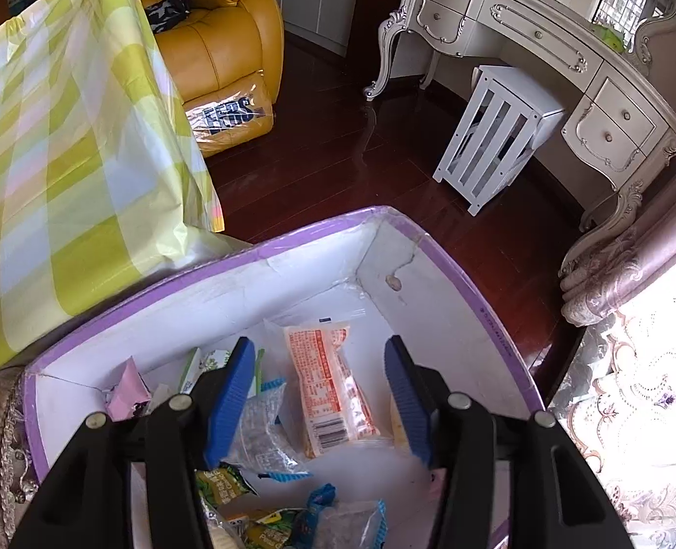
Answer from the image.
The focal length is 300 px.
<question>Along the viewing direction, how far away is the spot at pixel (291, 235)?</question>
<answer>Maybe 0.186 metres.</answer>
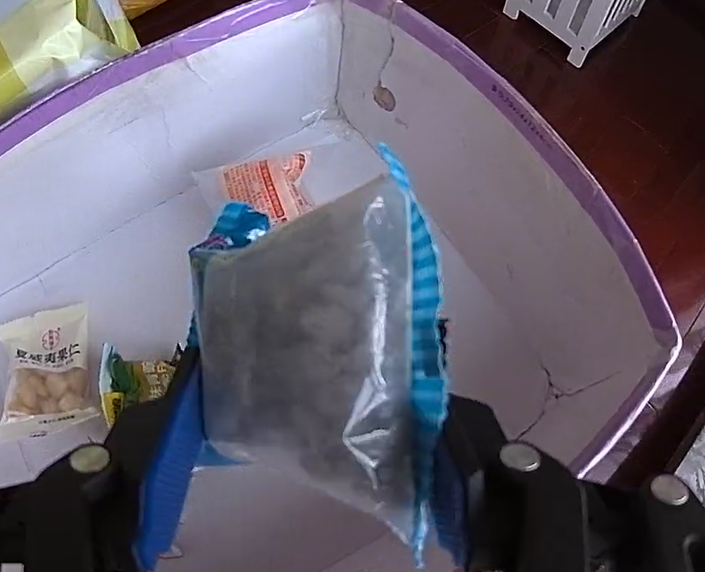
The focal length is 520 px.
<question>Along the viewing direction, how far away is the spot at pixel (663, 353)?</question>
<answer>Maybe 0.177 metres.</answer>
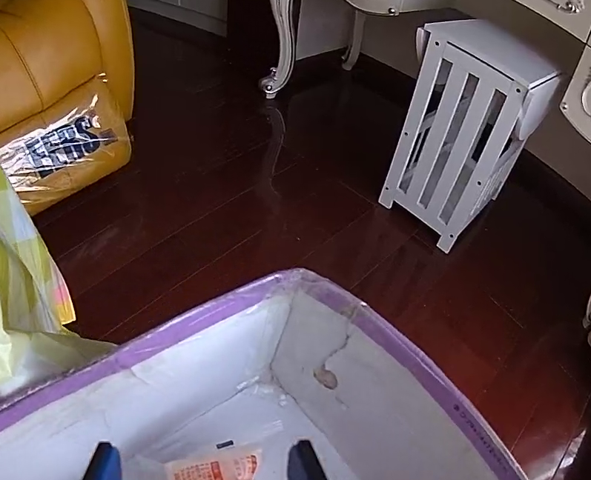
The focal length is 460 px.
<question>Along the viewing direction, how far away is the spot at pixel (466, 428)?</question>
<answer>Maybe 0.183 metres.</answer>
